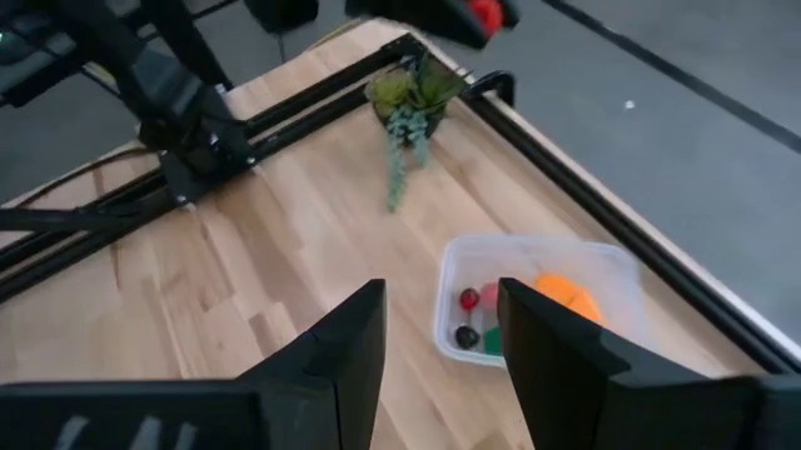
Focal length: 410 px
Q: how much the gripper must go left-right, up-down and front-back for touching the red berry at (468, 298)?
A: Right: 54mm, then down: 171mm, then forward: 288mm
